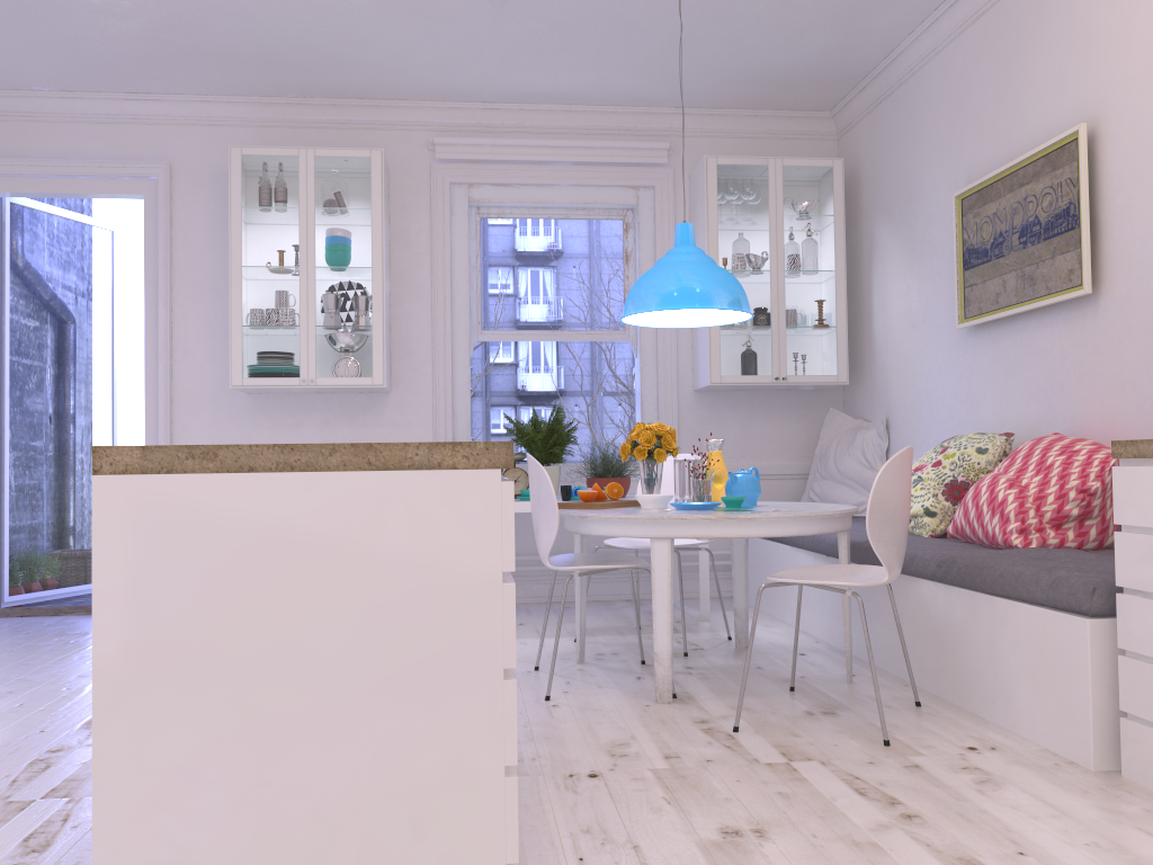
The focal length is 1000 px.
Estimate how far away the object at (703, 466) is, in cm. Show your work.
Opposite edges: (707, 438), (695, 501)
Physical size ~ 24.7 cm
Size in pixels = sqrt((707 - 695)**2 + (501 - 438)**2) = 64 px
Depth = focal length * physical size / size in pixels = 1000 * 24.7 / 64 = 385.9 cm
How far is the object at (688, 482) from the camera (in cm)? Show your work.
Opposite edges: (689, 458), (689, 502)
Physical size ~ 17.9 cm
Size in pixels = 502 - 458 = 44 px
Depth = focal length * physical size / size in pixels = 1000 * 17.9 / 44 = 406.8 cm
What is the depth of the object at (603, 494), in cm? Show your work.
Opposite edges: (577, 494), (623, 490)
Physical size ~ 18.6 cm
Size in pixels = sqrt((623 - 577)**2 + (494 - 490)**2) = 46 px
Depth = focal length * physical size / size in pixels = 1000 * 18.6 / 46 = 404.3 cm
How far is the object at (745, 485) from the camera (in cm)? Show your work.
Opposite edges: (742, 469), (743, 508)
Physical size ~ 15.4 cm
Size in pixels = sqrt((743 - 742)**2 + (508 - 469)**2) = 39 px
Depth = focal length * physical size / size in pixels = 1000 * 15.4 / 39 = 394.9 cm
